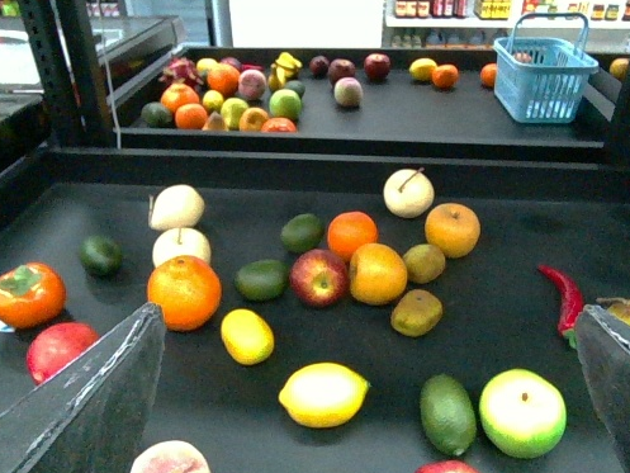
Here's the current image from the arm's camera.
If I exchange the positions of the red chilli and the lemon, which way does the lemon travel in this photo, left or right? Right.
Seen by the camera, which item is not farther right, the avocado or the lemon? The lemon.
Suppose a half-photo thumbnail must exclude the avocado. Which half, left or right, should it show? Left.
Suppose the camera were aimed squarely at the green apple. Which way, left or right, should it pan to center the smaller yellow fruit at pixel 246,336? Left.
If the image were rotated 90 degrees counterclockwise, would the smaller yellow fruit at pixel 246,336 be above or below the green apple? Below.
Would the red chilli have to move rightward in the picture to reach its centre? No.
